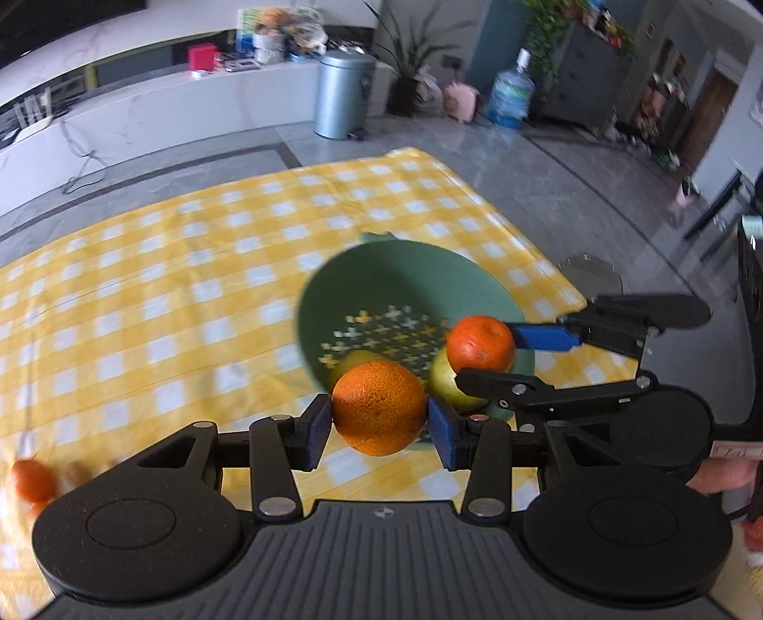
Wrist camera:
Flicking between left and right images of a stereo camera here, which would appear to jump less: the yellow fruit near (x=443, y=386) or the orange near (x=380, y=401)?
the yellow fruit
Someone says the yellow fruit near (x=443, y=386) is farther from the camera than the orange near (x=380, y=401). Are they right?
yes
